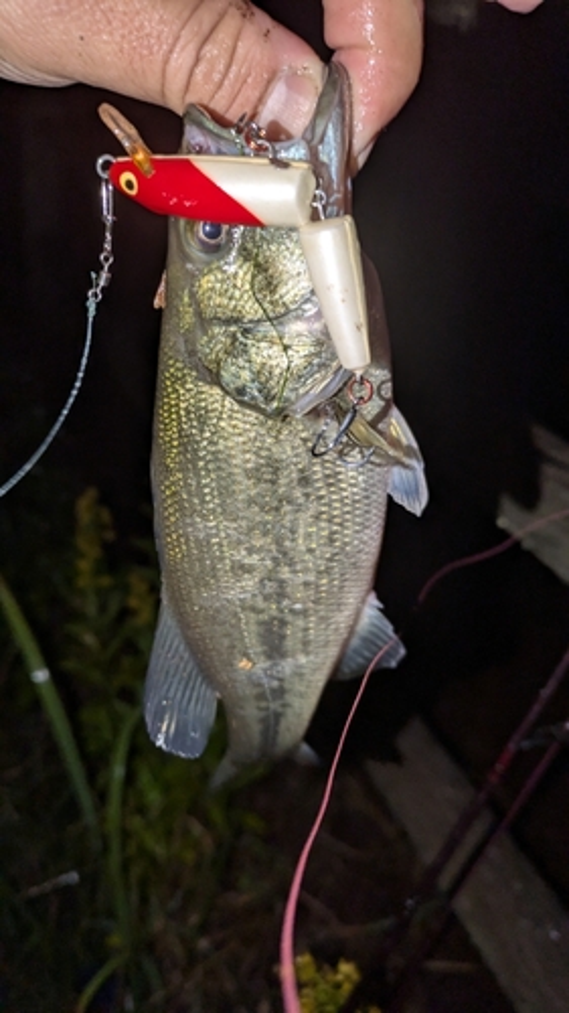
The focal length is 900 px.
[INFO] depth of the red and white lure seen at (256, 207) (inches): 12
